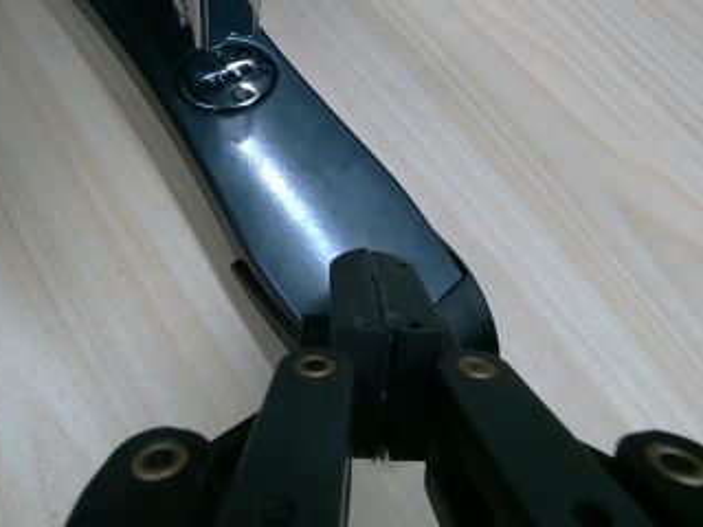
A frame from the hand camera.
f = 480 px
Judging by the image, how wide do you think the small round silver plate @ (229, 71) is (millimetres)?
26 mm
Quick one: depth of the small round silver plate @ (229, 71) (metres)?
Somewhere near 0.134 m.
